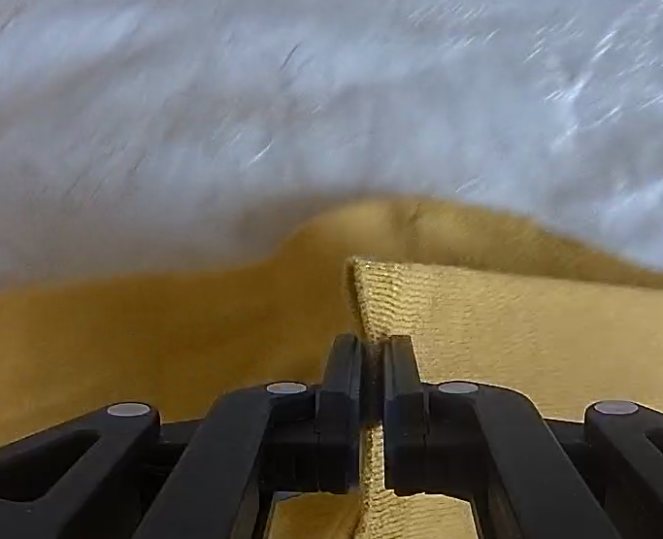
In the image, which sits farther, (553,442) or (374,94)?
(374,94)

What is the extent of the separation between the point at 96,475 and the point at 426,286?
141mm

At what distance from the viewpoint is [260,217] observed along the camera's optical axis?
0.806 feet

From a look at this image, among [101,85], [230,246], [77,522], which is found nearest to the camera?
[77,522]

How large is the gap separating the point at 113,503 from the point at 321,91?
221 millimetres

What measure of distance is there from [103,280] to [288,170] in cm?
7.8

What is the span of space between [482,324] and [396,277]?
1.17 inches

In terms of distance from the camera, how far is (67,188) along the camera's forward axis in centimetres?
24.3

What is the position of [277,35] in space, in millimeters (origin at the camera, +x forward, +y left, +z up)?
(291, 24, 98)

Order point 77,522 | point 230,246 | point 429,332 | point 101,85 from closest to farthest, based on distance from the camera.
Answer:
1. point 77,522
2. point 429,332
3. point 230,246
4. point 101,85

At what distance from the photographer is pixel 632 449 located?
8.4 centimetres

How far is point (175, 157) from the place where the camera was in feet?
0.833

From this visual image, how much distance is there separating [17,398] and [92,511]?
0.143 metres

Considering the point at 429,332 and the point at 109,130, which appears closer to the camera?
the point at 429,332

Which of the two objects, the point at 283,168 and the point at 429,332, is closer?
the point at 429,332

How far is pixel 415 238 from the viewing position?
23.9 centimetres

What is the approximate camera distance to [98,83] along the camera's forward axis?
270mm

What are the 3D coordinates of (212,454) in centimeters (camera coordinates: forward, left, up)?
(8.6, 1.5, -2.3)

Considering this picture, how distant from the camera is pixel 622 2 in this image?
0.332 m

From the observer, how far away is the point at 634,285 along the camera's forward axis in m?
0.249

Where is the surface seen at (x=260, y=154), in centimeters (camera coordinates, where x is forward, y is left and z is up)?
(25.9, 2.6, 4.1)

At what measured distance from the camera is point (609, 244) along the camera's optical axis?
258 millimetres
